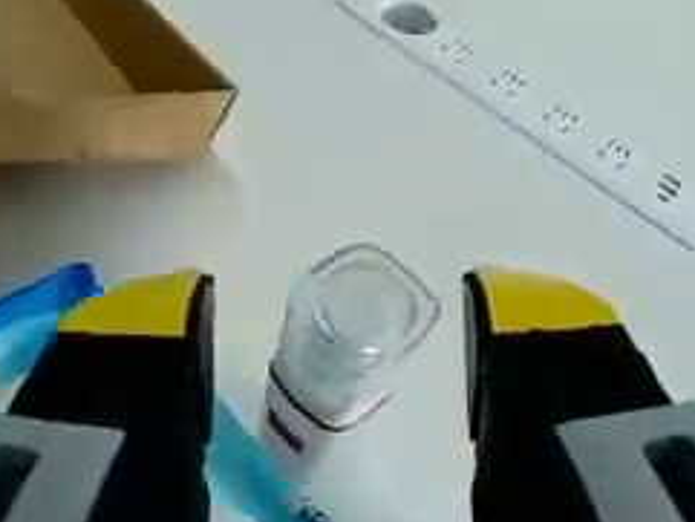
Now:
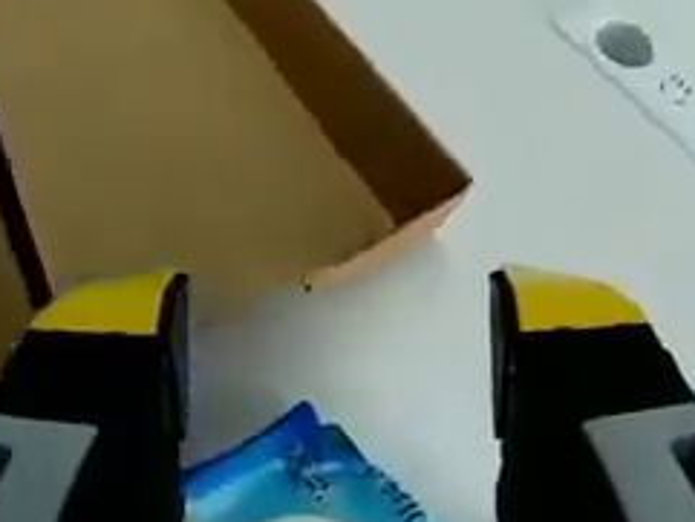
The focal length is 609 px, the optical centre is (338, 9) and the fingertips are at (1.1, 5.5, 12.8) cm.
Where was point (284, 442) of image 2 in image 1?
[61, 294]
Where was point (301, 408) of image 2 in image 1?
[78, 267]
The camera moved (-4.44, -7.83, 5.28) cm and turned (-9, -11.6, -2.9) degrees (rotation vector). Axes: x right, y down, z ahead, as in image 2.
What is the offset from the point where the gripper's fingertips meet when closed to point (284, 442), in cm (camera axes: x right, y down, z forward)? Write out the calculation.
Same point in image 1: (61, 294)
Lens distortion: too large to triangulate
Depth by eye ≈ 16.3 cm
Right of the camera ≈ -1.8 cm
Down from the camera ≈ 14.3 cm
From the fingertips = (right, down, depth) − fingertips = (-1.8, 14.3, 16.3) − (1.1, 5.5, 12.8) = (-2.9, 8.8, 3.5) cm
Would the fingertips close on that exact spot? no
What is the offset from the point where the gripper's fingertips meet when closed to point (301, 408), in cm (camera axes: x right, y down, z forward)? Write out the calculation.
Same point in image 1: (78, 267)
Lens distortion: too large to triangulate
Depth by eye ≈ 17.4 cm
Right of the camera ≈ -1.2 cm
Down from the camera ≈ 13.5 cm
From the fingertips = (right, down, depth) − fingertips = (-1.2, 13.5, 17.4) − (1.1, 5.5, 12.8) = (-2.3, 8.0, 4.6) cm
Would the fingertips close on that exact spot? no
